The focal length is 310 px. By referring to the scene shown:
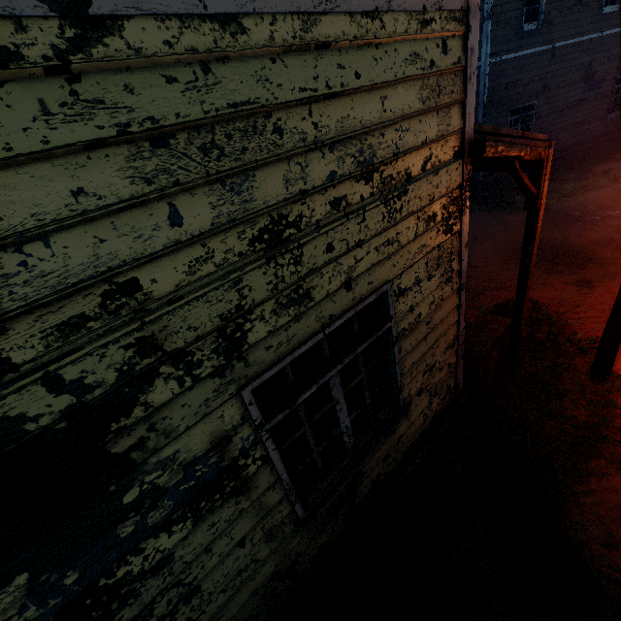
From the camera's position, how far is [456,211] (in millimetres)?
2934

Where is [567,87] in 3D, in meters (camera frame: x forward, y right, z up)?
(12.69, 10.49, 9.10)

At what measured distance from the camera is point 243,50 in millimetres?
1312

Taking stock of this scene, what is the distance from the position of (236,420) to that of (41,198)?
4.47 feet

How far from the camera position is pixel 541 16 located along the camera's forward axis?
36.0 ft

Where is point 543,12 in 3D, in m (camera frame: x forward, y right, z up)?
(10.98, 8.26, 10.56)

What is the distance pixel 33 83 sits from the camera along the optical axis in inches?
37.6

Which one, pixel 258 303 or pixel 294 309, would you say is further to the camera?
pixel 294 309

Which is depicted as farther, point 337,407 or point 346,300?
point 337,407

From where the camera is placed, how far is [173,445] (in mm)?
1598

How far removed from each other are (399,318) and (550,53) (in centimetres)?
1572

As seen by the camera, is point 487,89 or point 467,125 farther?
point 487,89

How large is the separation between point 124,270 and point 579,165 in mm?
20098

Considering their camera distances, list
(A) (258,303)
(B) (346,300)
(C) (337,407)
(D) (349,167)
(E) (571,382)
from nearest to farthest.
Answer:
(A) (258,303) → (D) (349,167) → (B) (346,300) → (C) (337,407) → (E) (571,382)

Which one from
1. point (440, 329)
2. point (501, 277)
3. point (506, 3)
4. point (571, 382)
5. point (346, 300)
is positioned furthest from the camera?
point (506, 3)

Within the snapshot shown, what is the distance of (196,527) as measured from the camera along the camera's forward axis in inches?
72.6

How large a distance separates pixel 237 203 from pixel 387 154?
3.86ft

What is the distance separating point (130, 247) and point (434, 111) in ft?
7.59

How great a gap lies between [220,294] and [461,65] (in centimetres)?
252

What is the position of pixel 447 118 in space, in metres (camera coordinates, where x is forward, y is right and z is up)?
(2.44, 1.08, 1.50)

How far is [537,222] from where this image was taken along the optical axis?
163 inches

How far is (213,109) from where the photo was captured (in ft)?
4.25

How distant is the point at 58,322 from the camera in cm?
115
